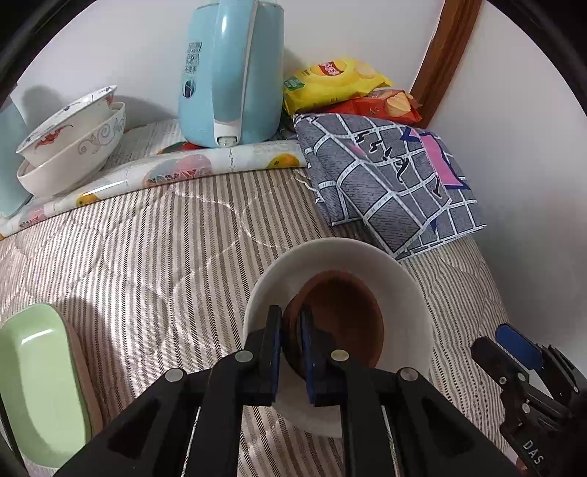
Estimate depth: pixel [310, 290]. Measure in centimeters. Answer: 11.5 cm
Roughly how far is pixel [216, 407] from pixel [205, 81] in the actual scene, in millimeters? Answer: 275 mm
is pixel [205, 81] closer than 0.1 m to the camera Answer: no
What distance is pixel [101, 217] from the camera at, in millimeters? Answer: 190 mm
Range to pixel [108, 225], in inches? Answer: 7.3 in
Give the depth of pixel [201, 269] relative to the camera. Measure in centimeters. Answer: 18.5 cm
